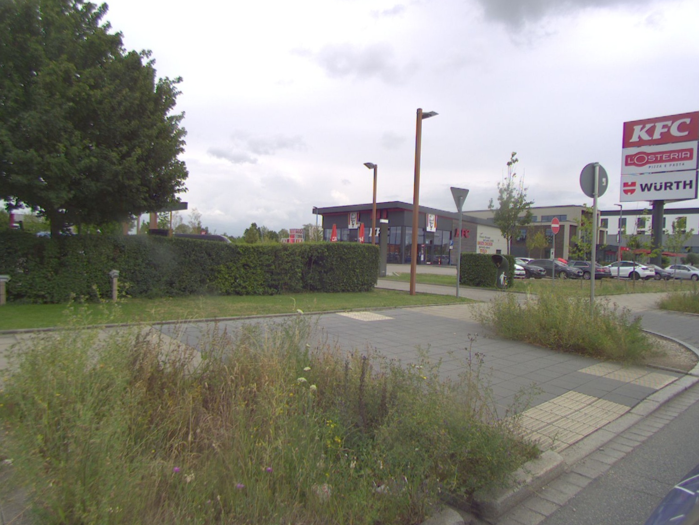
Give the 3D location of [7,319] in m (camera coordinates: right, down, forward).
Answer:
(-4.95, 0.80, 6.32)

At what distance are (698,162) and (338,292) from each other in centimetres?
6371

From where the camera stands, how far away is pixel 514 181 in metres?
22.0

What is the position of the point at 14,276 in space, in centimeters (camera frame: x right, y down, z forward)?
(-639, 25, 835)

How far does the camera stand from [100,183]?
8.16 meters

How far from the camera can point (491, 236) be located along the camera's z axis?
203ft

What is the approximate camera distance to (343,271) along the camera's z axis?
1403 cm

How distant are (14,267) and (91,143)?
2.78 m

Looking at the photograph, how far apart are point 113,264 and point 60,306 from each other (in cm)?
181

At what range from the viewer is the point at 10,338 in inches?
215

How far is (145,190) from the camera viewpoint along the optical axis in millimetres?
9555

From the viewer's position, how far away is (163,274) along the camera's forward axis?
413 inches

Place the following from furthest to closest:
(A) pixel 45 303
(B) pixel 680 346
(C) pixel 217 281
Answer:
(C) pixel 217 281 → (A) pixel 45 303 → (B) pixel 680 346

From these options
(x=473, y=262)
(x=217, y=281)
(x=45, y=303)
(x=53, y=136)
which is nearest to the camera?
(x=53, y=136)

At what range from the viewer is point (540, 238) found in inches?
2416

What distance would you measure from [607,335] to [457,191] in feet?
25.4

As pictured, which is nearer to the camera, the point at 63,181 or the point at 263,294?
the point at 63,181

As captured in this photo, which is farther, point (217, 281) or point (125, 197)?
point (217, 281)

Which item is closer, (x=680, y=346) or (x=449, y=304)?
(x=680, y=346)

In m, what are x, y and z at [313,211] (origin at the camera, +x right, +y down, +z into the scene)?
(-4.79, -6.43, 59.61)

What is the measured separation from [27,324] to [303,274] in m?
8.20

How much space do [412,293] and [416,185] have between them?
11.1 ft

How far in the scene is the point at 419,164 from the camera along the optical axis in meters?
15.0
